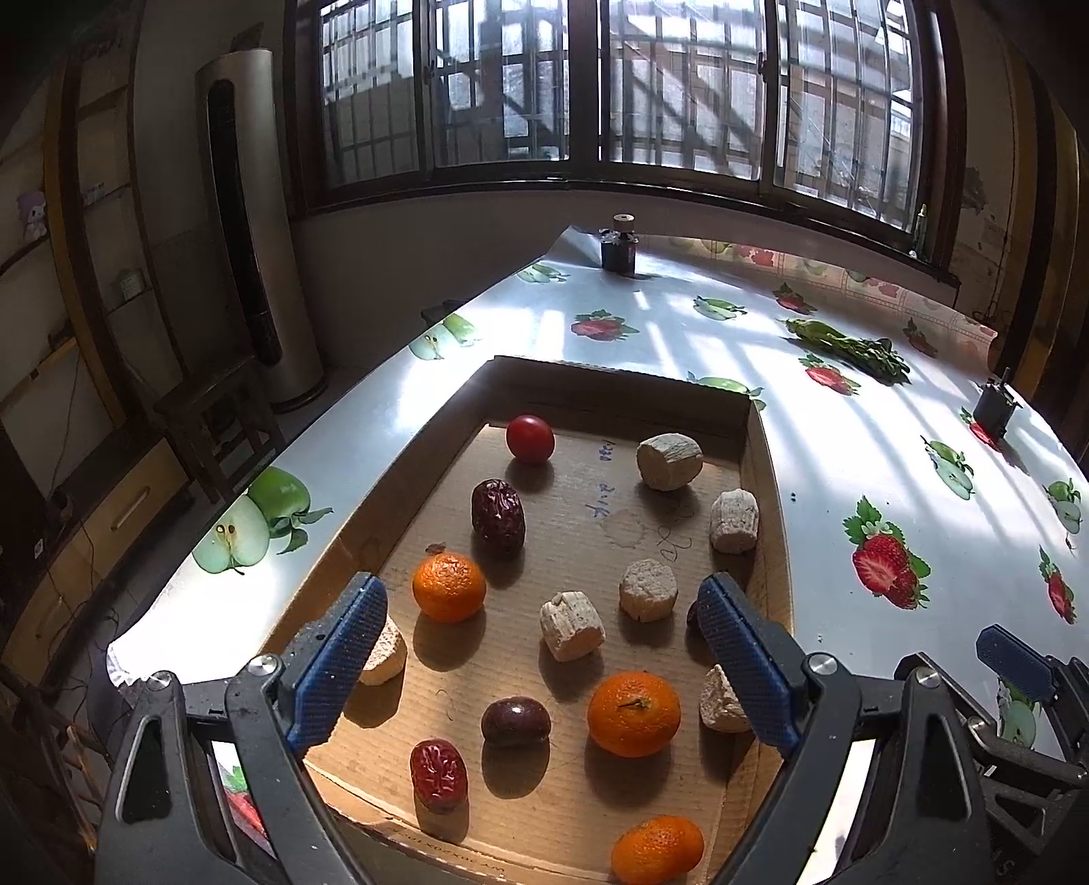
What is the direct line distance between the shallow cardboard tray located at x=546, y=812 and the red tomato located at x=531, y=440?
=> 20.5 centimeters.
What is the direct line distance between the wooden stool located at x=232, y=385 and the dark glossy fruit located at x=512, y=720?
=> 144.9 centimeters.
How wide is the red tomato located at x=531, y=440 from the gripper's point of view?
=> 3.0 centimeters.
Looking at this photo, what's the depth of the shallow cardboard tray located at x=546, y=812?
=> 12.0 centimeters.
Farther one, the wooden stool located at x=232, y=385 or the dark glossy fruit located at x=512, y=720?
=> The wooden stool.
